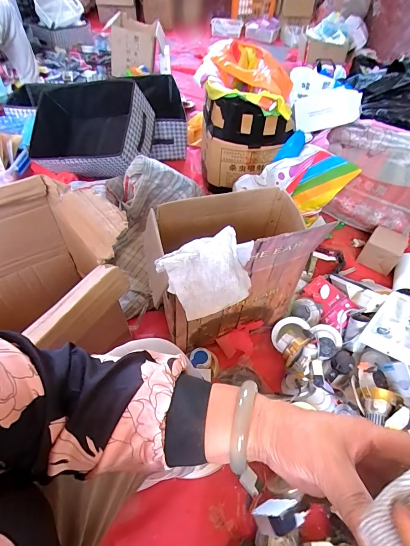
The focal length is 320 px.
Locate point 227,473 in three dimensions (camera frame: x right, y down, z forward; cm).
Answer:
(4.9, 44.1, 70.0)

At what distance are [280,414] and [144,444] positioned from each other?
0.115 m

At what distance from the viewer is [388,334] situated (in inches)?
31.40

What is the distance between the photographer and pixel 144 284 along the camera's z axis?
102.0 cm

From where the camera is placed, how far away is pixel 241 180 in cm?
119.0

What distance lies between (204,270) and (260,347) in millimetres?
500

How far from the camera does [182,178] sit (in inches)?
40.70

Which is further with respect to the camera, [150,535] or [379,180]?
[379,180]

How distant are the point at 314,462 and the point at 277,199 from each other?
0.678m

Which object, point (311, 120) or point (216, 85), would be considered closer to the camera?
point (216, 85)

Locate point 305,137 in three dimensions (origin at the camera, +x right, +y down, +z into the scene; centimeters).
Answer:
(39.1, -52.9, 124.4)

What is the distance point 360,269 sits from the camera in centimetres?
110.4

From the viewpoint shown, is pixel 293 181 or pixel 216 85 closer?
pixel 216 85

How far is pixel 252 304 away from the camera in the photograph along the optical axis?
2.437 feet

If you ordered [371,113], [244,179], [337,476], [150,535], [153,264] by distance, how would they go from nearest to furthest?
[337,476] → [150,535] → [153,264] → [244,179] → [371,113]

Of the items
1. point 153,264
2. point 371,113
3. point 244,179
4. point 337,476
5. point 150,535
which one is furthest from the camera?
point 371,113

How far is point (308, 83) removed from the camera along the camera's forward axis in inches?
60.43

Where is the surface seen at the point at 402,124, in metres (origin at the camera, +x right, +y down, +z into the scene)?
(0.893, -0.674, 1.442)

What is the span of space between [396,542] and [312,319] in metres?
0.762

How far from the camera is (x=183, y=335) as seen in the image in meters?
0.787

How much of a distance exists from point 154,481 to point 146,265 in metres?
0.605

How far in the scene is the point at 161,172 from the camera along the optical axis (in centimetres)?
100.7

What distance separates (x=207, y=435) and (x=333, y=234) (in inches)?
43.19
